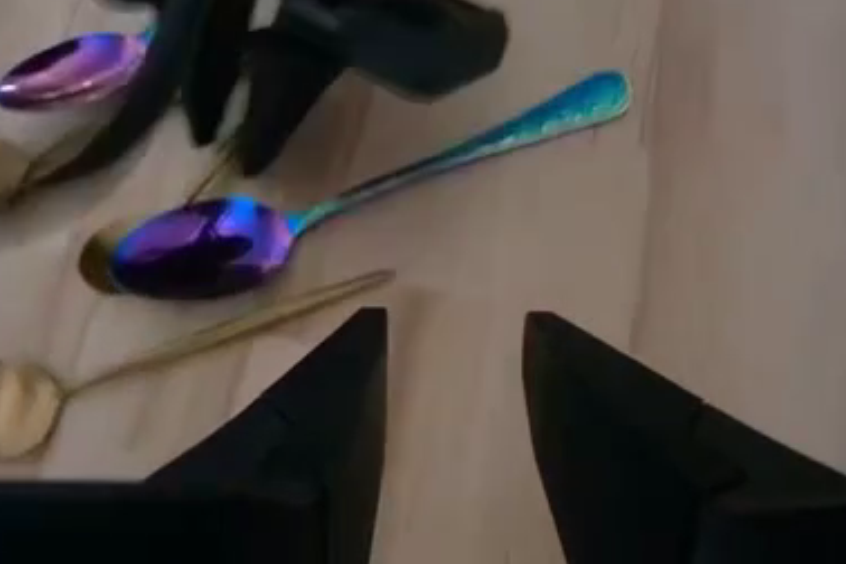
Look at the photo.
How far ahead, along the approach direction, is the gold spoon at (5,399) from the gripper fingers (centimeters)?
14.0 centimeters

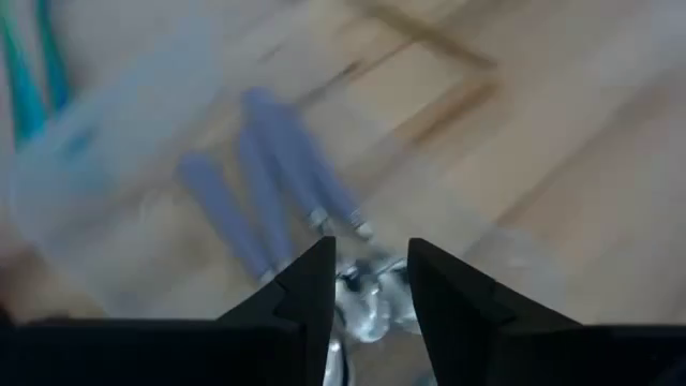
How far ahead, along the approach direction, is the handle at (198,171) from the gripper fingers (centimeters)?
10.6 centimeters

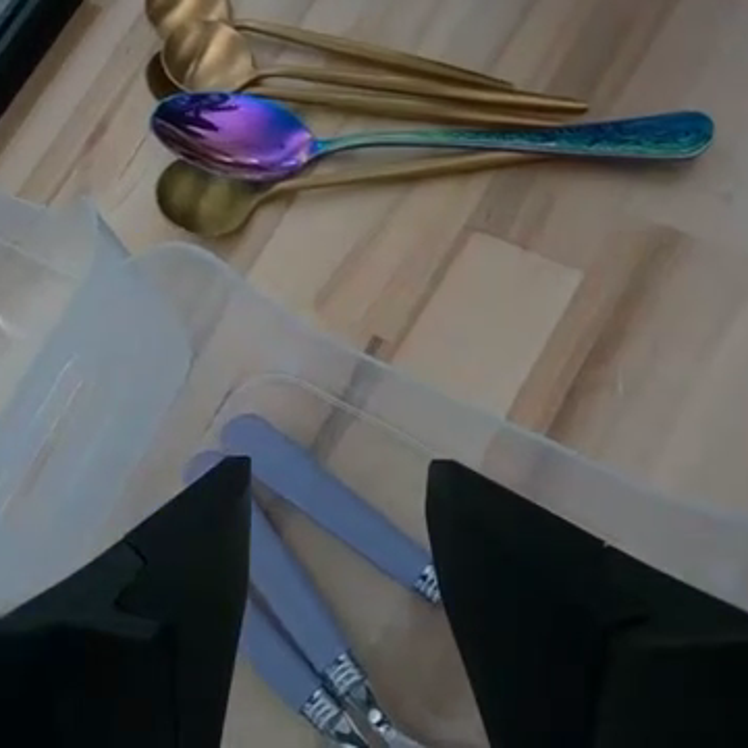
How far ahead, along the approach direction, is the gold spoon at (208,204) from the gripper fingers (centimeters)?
18.2 centimeters

